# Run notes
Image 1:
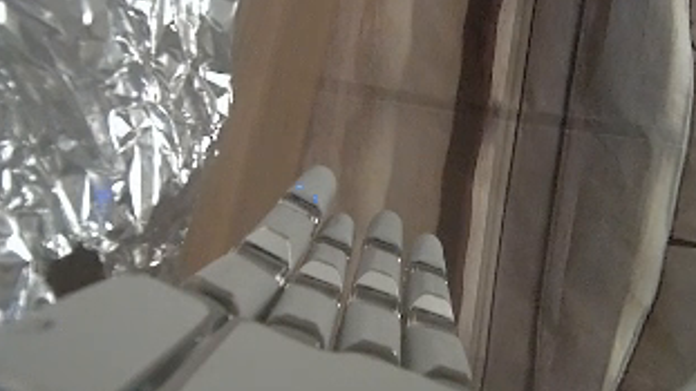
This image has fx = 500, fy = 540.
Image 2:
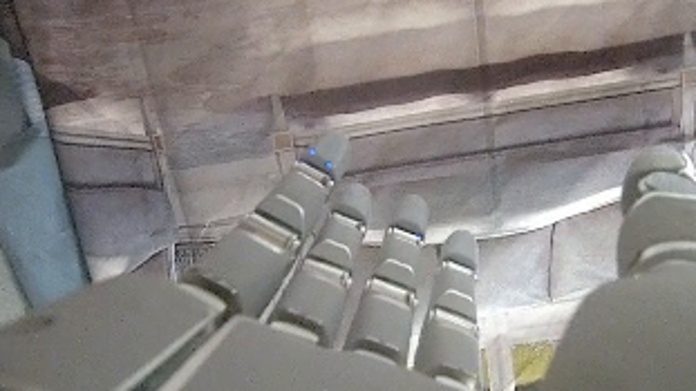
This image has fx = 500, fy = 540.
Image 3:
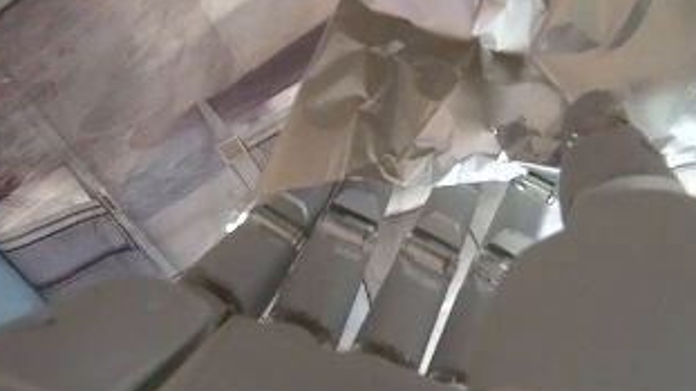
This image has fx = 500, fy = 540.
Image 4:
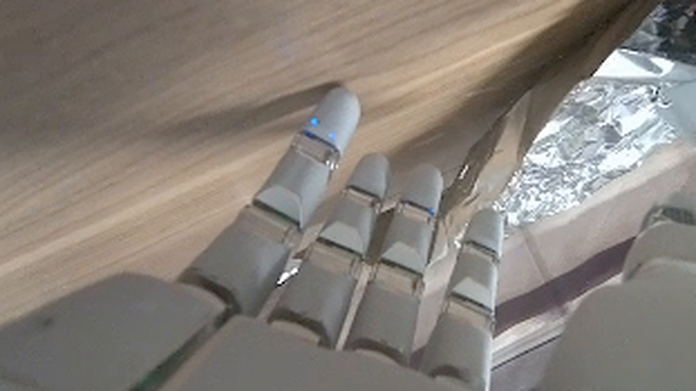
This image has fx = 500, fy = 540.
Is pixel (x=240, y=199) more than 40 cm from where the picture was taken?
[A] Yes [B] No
B
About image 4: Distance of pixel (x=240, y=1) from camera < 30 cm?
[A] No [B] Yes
B
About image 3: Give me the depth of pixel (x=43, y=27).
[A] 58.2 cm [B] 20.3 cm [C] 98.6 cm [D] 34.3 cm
A
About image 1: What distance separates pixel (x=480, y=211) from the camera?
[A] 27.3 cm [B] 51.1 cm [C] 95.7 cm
B
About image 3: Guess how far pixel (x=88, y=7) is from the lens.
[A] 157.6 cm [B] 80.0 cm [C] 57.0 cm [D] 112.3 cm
C
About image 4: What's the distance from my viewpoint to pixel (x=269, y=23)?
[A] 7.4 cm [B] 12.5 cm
B
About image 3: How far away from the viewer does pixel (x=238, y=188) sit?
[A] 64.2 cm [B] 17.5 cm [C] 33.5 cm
A
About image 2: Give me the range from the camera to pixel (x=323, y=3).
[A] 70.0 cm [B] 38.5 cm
A
